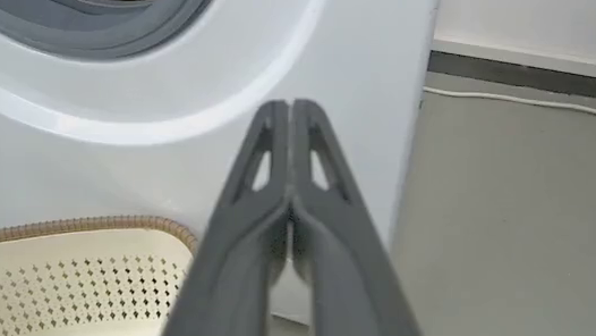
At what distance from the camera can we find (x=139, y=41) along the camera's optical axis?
1.471 feet

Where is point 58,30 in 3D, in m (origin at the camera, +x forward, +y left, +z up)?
(0.481, 0.214, 0.124)

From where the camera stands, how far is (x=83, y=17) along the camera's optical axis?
0.504 m

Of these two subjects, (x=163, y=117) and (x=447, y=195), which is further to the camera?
(x=447, y=195)

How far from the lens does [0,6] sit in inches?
19.10

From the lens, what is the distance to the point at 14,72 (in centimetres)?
51.9

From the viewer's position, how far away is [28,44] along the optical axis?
49.6cm

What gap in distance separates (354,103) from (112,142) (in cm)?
24.3

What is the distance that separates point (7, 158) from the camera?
1.917 ft

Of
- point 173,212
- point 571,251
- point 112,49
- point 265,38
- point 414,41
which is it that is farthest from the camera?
point 571,251

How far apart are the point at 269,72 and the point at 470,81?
2.103 ft

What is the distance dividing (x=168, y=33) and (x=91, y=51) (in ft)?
0.298

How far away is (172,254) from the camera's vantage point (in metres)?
0.568

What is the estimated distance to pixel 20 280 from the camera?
1.906 ft

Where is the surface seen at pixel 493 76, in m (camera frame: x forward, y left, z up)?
(0.949, -0.333, 0.160)

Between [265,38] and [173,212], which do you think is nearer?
[265,38]

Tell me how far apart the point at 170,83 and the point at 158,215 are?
0.159 metres

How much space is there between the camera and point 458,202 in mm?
795

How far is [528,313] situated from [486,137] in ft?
0.983

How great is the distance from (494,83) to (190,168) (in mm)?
644

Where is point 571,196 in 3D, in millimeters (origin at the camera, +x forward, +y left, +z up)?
(797, -385, -38)

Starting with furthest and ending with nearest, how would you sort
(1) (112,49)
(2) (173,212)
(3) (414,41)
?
(2) (173,212) > (1) (112,49) > (3) (414,41)

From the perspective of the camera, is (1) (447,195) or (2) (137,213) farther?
(1) (447,195)
